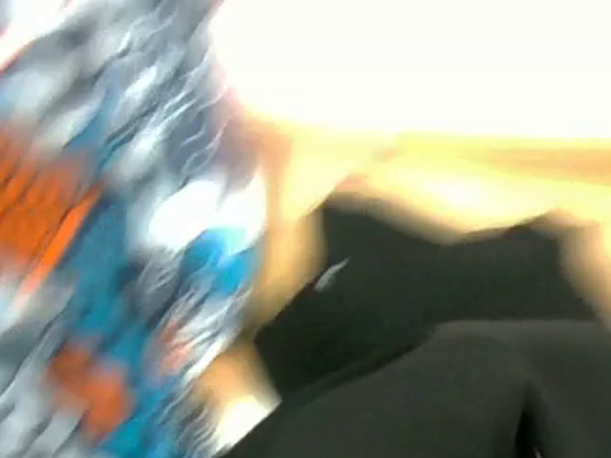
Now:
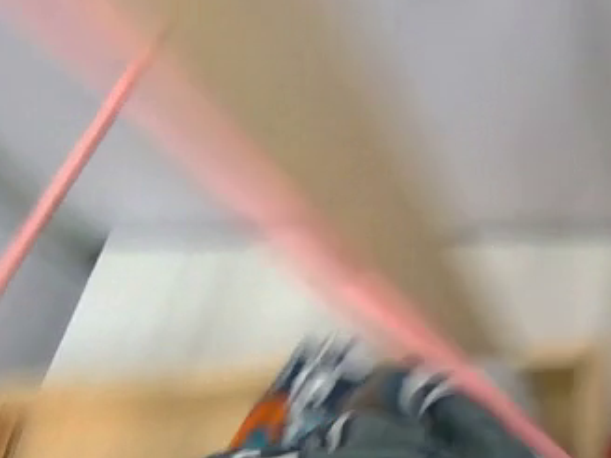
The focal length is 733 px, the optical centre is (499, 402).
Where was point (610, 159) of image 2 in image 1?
out of view
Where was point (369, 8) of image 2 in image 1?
out of view
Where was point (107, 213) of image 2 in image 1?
out of view
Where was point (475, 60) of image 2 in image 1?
out of view
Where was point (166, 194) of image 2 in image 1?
out of view
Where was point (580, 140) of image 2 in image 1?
out of view
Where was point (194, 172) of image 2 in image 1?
out of view
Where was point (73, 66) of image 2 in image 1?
out of view
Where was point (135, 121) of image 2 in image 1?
out of view
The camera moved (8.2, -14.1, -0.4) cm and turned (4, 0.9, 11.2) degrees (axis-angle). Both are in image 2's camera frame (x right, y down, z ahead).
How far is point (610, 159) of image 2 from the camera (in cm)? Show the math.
In image 1: out of view, so can't triangulate
Estimated depth ≈ 48.0 cm
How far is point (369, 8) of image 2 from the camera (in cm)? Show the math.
In image 1: out of view, so can't triangulate
Estimated depth ≈ 41.2 cm
